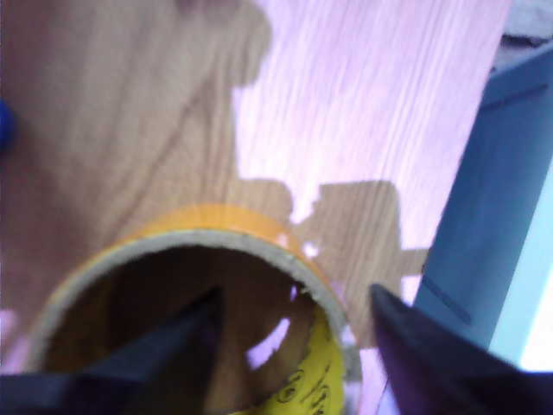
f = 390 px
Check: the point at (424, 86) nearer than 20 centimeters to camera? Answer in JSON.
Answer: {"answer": true}
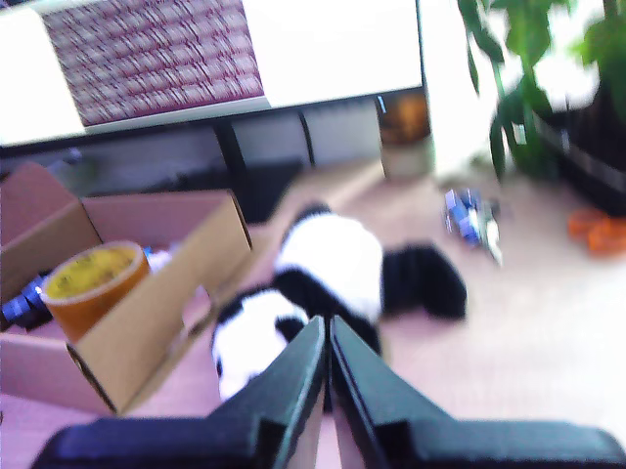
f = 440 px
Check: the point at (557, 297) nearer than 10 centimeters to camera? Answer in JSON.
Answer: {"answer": false}
